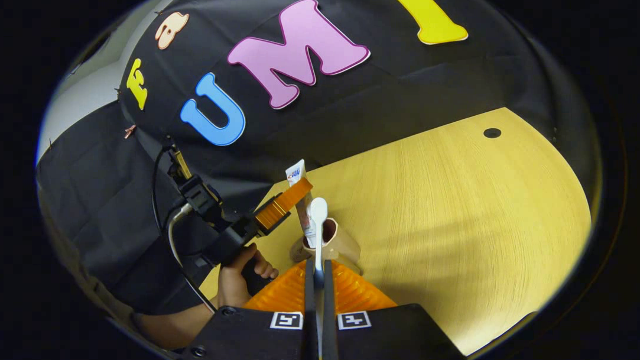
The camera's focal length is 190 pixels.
[INFO] range to the wooden desktop near (x=469, y=210): 10.4 inches
[INFO] the spot at (x=475, y=186) z-depth: 11.4 inches
[INFO] more distant of the spot at (x=196, y=152) / the spot at (x=418, y=85): the spot at (x=196, y=152)
[INFO] Euclidean distance the spot at (x=276, y=71) to the wooden desktop near (x=469, y=210): 23.5 inches
[INFO] less depth (the spot at (x=276, y=71) vs the spot at (x=450, y=272)): the spot at (x=450, y=272)
[INFO] point-to-point distance the spot at (x=450, y=272)–the spot at (x=418, y=85): 19.2 inches
[INFO] dist the spot at (x=220, y=86) to the spot at (x=196, y=152): 16.4 inches
